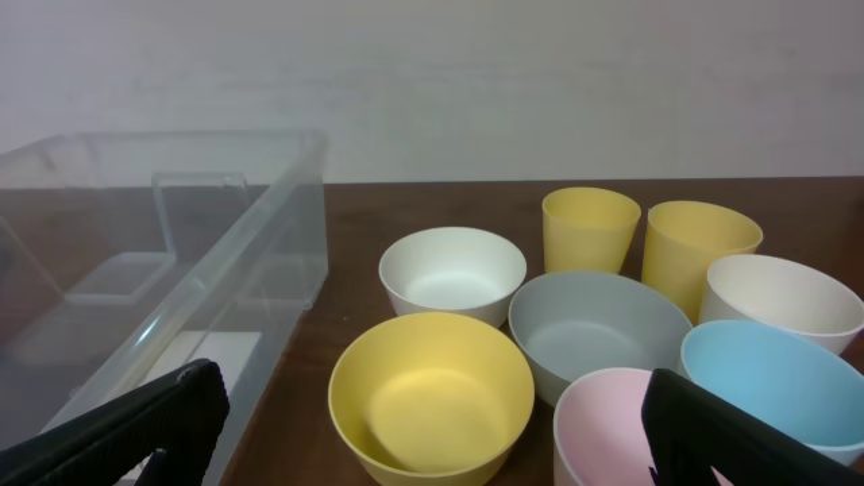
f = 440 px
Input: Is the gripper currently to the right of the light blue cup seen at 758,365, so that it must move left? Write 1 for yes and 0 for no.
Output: 0
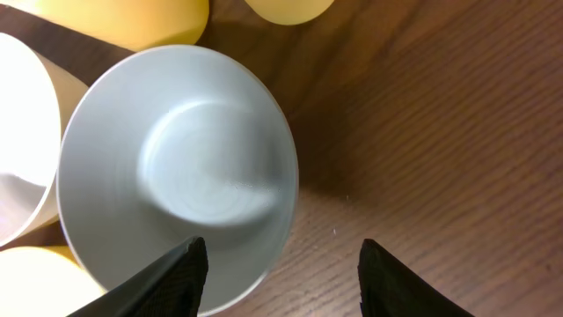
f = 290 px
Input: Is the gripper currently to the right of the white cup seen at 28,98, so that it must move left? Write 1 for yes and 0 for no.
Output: 1
